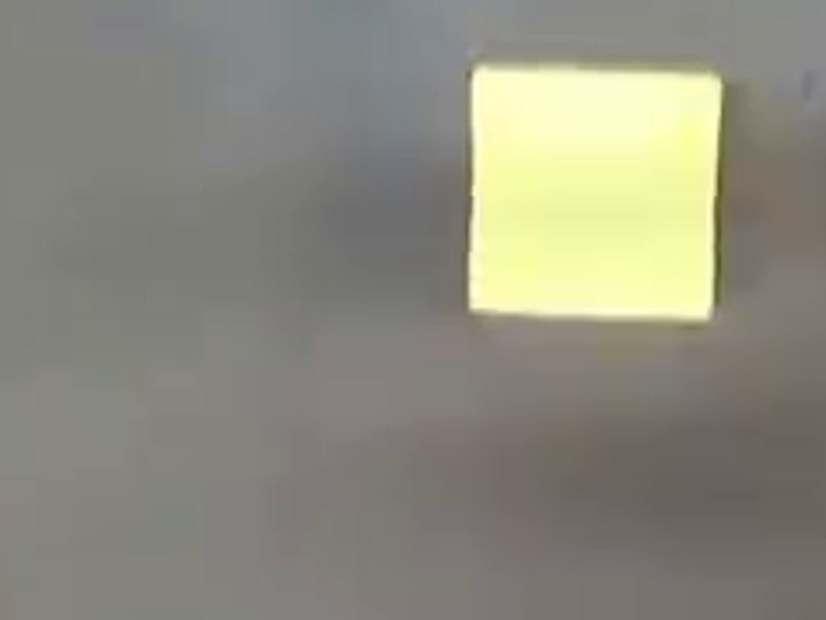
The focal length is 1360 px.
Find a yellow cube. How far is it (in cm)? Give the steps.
Position in the image: (589, 159)
Edges: (591, 318), (598, 69)
Size in the image = sqrt((598 - 591)^2 + (318 - 69)^2) = 249 px
Actual size ≈ 6.2 cm
Distance from the camera = focal length * actual size / size in the image = 1360 * 6.2 / 249 = 33.9 cm
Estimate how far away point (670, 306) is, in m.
0.342
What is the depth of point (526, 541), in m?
0.422
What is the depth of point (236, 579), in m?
0.427
